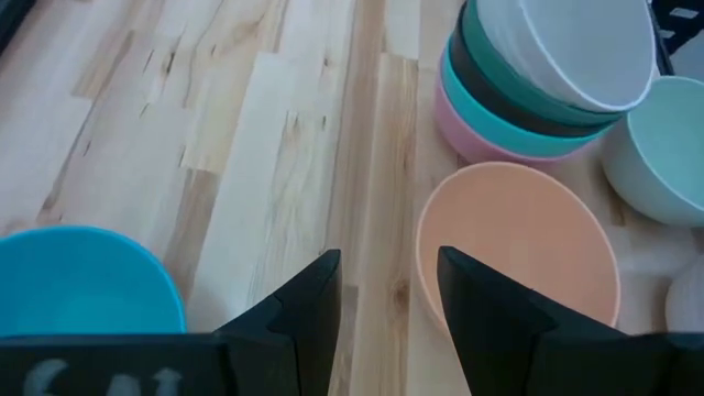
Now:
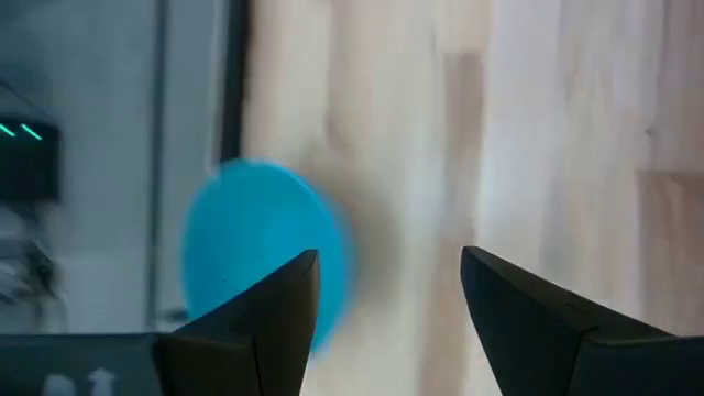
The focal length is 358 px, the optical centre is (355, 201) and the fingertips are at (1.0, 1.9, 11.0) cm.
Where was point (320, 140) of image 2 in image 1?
[27, 220]
